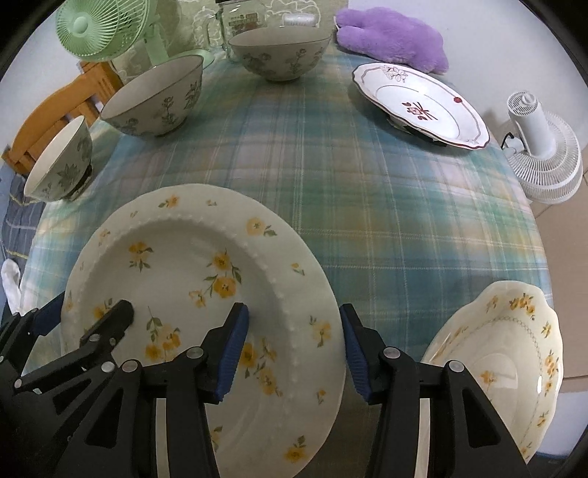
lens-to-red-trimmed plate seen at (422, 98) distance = 8 inches
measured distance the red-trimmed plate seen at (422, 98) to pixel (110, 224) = 15 inches
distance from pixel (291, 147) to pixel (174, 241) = 5 inches
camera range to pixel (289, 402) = 3 inches
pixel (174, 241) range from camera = 5 inches
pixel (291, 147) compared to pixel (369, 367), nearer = pixel (369, 367)
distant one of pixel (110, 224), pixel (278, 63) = pixel (278, 63)
